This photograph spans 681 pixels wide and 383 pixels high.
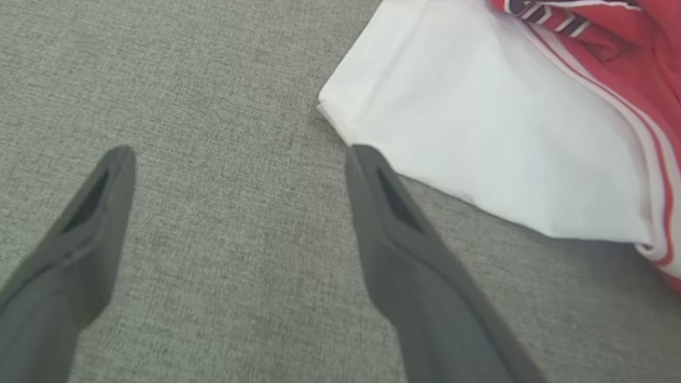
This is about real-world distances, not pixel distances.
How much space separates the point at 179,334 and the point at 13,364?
0.088 m

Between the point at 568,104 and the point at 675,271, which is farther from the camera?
the point at 568,104

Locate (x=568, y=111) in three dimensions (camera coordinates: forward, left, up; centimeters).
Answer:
(21.9, -8.7, 3.2)

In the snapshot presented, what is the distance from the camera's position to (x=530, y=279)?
0.612 feet

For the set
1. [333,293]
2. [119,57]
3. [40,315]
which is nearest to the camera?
[40,315]

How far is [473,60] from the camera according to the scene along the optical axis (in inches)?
8.95

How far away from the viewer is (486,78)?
8.85 inches

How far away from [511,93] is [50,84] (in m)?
0.181

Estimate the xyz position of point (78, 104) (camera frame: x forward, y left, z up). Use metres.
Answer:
(0.172, 0.094, 0.031)

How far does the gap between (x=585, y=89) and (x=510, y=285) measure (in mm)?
97

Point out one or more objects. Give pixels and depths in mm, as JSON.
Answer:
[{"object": "garment", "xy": [514, 92], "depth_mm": 223}]

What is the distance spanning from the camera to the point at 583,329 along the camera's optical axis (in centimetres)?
18.3

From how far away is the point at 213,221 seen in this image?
0.165 meters

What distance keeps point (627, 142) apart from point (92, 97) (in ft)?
0.640

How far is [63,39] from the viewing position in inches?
7.31

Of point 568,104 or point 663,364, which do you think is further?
point 568,104

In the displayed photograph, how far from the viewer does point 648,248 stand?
178 mm

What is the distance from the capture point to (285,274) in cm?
16.4
